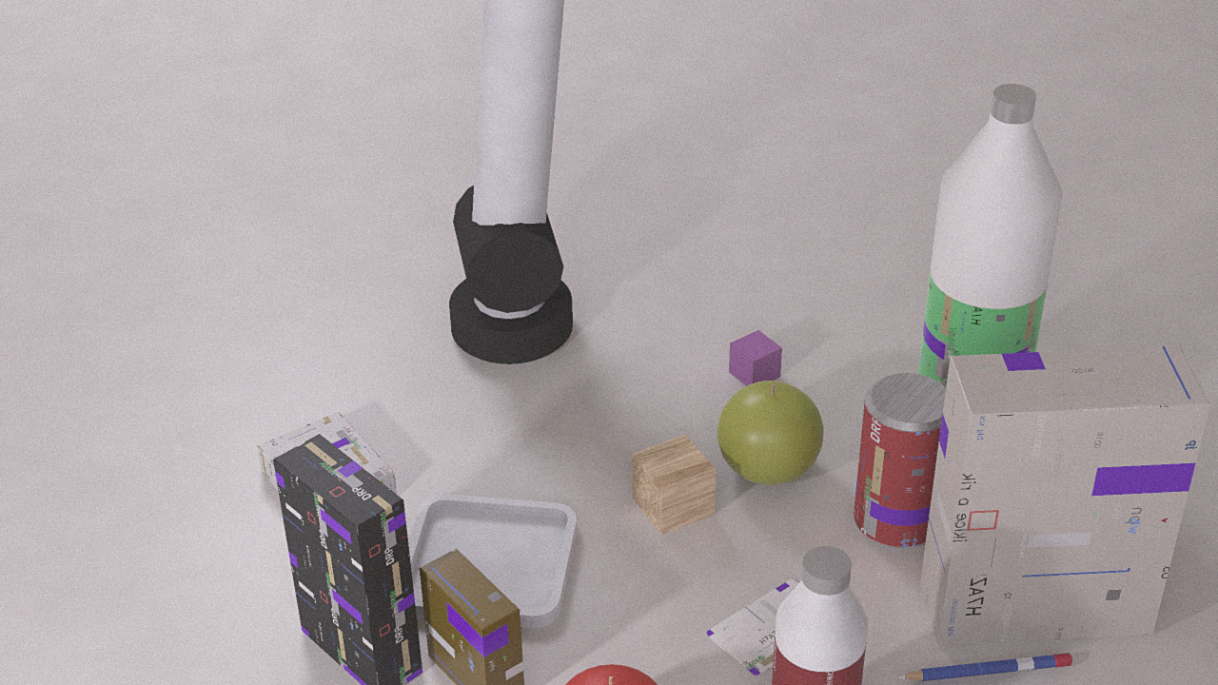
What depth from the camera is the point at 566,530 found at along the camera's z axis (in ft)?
4.372

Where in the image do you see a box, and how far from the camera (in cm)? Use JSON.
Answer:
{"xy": [1059, 493], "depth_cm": 116.9}

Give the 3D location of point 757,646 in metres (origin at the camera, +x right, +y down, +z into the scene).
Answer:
(0.105, 0.215, 1.253)

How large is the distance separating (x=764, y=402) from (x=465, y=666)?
316 mm

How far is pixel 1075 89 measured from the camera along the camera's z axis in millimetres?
1881

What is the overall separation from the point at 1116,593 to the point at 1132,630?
0.139 feet

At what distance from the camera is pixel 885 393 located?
4.217ft

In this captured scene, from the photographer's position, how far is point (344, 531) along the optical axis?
1.134 metres

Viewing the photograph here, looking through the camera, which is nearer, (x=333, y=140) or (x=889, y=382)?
(x=889, y=382)

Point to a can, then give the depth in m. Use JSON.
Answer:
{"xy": [898, 459], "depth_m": 1.275}

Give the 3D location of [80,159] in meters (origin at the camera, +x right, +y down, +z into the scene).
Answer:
(-0.536, -0.186, 1.793)

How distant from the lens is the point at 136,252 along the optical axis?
65.29 inches

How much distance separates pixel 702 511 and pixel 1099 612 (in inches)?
11.85

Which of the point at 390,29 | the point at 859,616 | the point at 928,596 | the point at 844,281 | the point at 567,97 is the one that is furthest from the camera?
the point at 390,29

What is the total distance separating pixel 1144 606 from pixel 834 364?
366mm

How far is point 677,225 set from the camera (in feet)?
5.526

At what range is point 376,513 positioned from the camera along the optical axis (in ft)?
3.699

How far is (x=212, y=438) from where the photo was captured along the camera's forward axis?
144.3 centimetres

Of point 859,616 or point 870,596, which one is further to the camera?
point 870,596
